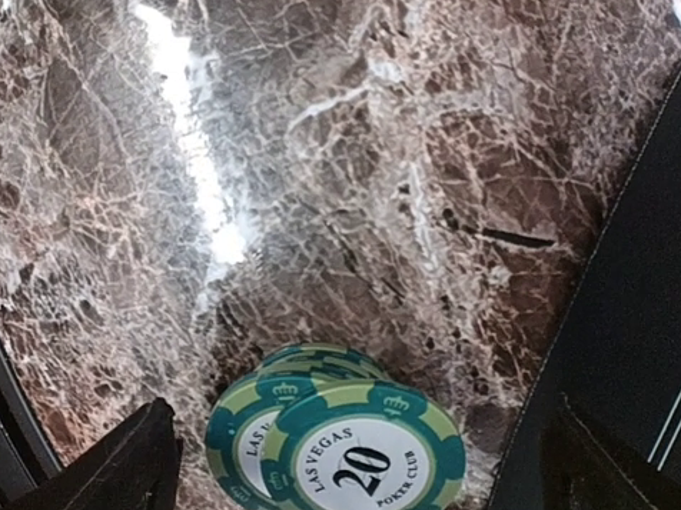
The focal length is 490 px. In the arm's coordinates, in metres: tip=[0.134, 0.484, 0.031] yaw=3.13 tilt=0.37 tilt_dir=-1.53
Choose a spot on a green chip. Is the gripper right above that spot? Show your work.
Green chip: at (365, 453)
Spot straight below the gripper: (359, 434)
Error right in the picture: about 0.001 m
Error up in the picture: about 0.003 m
Picture right, in the arm's axes = (cos(yaw), sin(yaw)) = (cos(3.13), sin(3.13)) = (-1.000, 0.012)
Picture up, in the arm's axes = (-sin(yaw), cos(yaw)) = (-0.012, -1.000)
Move = error right * picture right + error up * picture up = 0.001 * (-1.000, 0.012) + 0.003 * (-0.012, -1.000) = (-0.001, -0.003) m
New position = tip + move = (0.134, 0.484) + (-0.001, -0.003) = (0.133, 0.481) m
Distance to move = sqrt((-0.001)^2 + (-0.003)^2) = 0.003 m
Lined up (within 0.02 m)? 0.003 < 0.02, so yes
